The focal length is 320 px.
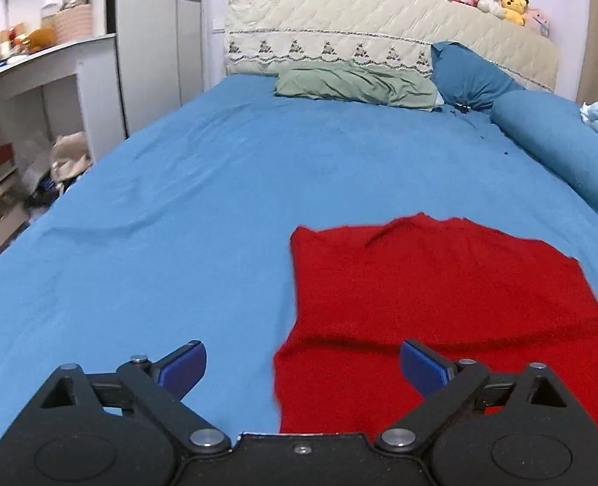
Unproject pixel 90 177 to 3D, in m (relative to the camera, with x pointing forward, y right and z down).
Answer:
(0.499, -0.376, -0.128)

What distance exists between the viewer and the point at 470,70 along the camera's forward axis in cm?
125.1

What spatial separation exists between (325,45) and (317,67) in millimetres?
369

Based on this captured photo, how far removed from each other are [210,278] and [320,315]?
123 millimetres

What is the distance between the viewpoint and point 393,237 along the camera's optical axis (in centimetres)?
39.1

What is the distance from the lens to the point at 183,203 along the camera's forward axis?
0.450 metres

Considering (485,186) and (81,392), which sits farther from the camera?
(485,186)

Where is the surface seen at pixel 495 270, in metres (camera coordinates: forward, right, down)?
(0.342, 0.237, 0.029)

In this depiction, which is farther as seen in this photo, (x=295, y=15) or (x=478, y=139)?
(x=295, y=15)

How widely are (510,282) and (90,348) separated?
450 mm

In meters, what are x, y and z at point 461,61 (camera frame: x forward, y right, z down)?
(1.265, 0.774, -0.904)

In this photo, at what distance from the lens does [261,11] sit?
1391 mm

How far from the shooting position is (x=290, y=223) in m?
0.416

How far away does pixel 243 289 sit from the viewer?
0.319m

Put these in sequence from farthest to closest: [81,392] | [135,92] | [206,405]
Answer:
[135,92], [206,405], [81,392]

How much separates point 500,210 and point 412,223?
0.666ft

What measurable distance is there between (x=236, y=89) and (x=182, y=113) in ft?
1.346

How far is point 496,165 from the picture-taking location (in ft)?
2.227

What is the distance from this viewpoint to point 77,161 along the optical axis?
76.4cm

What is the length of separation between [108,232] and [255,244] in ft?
0.654

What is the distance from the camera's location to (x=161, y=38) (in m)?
1.099

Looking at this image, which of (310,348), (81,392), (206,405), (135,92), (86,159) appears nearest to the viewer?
(81,392)

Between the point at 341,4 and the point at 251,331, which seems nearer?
the point at 251,331
